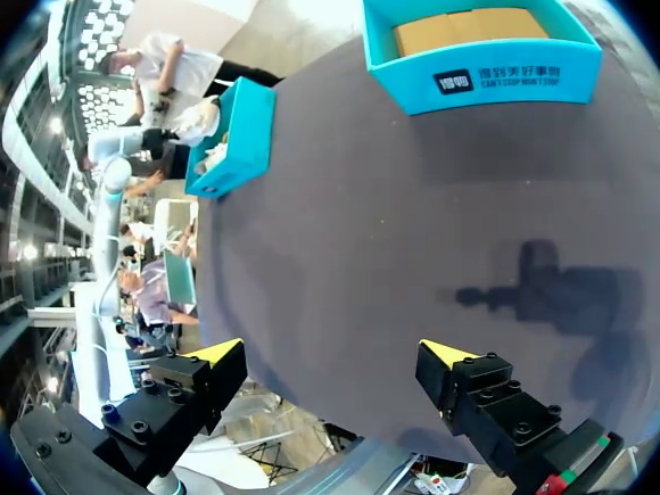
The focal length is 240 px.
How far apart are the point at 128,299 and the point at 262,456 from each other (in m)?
3.836

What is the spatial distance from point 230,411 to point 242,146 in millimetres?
1851

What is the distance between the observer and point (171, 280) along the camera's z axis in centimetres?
127.3

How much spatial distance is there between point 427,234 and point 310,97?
479 millimetres

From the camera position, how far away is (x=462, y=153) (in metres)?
0.320

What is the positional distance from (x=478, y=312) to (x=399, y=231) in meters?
0.185

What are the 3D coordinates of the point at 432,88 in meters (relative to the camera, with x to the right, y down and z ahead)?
(0.157, -0.248, 0.285)

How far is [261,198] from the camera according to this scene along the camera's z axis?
25.72 inches

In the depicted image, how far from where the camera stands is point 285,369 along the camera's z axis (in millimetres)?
564

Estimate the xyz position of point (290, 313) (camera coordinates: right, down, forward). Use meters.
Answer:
(-0.094, 0.157, 0.552)

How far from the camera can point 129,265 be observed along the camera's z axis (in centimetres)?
453.2

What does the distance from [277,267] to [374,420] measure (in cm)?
42.7

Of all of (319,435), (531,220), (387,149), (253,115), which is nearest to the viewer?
(531,220)

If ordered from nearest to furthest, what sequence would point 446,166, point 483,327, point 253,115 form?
point 483,327 → point 446,166 → point 253,115

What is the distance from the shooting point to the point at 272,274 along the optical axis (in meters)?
0.601

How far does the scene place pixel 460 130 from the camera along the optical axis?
0.320 metres

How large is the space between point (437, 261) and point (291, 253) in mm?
332

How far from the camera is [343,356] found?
0.450 m

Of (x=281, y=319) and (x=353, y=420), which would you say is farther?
(x=281, y=319)

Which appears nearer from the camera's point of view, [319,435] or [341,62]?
[341,62]

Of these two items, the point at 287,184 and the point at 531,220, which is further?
the point at 287,184

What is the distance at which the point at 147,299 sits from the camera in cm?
145.5

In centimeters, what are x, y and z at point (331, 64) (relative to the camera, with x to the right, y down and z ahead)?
(0.3, -49.7, 51.0)
